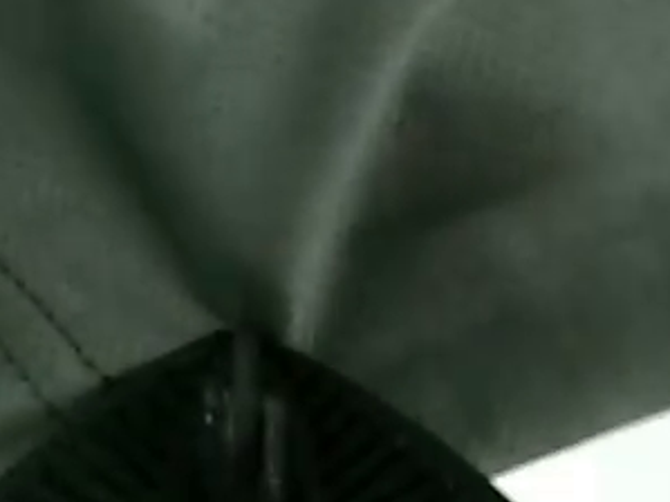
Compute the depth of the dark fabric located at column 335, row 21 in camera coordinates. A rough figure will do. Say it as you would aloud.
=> Eleven centimetres
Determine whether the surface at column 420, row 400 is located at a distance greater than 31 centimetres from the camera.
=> No
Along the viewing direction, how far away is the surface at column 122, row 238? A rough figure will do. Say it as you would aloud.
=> Twelve centimetres
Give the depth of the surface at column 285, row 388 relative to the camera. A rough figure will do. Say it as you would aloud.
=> Twelve centimetres
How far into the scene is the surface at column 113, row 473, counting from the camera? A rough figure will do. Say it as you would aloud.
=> Ten centimetres
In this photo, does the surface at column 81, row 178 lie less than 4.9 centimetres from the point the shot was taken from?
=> No
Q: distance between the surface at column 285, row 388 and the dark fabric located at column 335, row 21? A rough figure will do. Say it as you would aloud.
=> Four centimetres
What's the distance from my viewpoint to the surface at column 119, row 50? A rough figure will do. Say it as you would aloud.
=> Eleven centimetres
